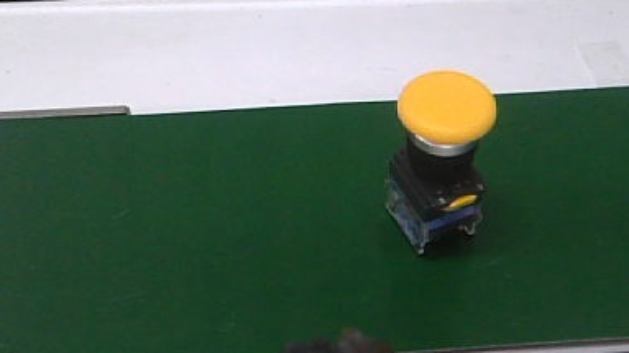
Please work out how wide the yellow button seen at (447, 107) is. Report lengths in m. Round it. Number only.
0.04

How far into the scene is the yellow button seen at (447, 107), counting from the camera in m? Round it. Number only.
0.32

